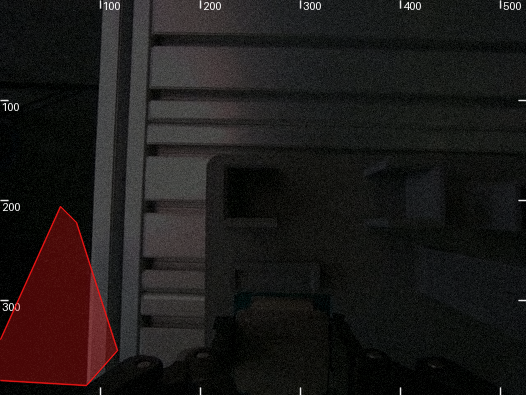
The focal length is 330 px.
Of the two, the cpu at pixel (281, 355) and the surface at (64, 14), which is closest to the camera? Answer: the cpu at pixel (281, 355)
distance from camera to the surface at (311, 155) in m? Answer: 0.222 meters
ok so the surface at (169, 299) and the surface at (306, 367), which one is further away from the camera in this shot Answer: the surface at (169, 299)
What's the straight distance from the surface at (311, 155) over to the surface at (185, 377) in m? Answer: 0.158 meters
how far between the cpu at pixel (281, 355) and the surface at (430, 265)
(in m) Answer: 0.116 meters
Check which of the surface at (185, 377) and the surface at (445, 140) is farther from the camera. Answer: the surface at (445, 140)
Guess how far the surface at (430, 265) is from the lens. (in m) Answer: 0.203 meters
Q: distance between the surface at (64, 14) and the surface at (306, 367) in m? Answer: 1.406 meters
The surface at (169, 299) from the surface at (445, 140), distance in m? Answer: 0.222 meters
